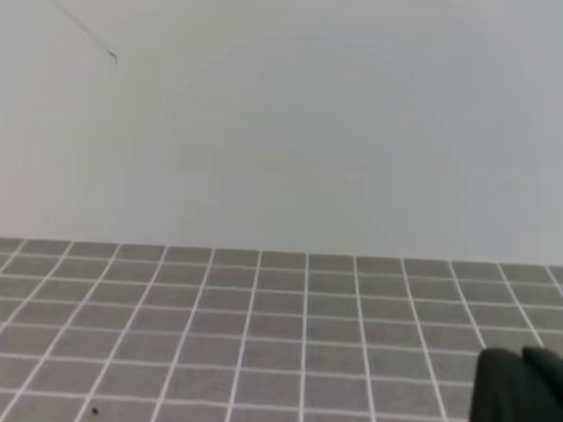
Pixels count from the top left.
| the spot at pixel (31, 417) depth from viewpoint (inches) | 15 |
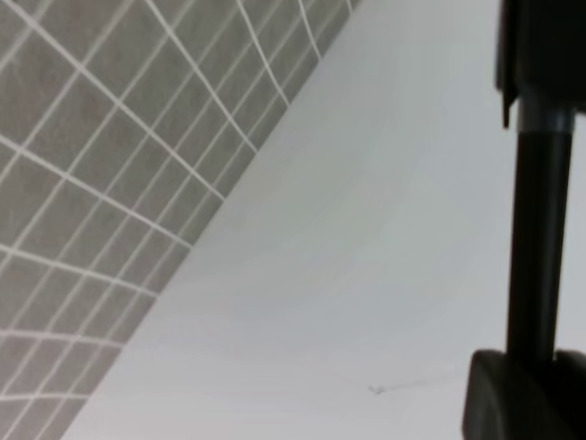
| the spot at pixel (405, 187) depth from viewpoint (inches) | 18 |
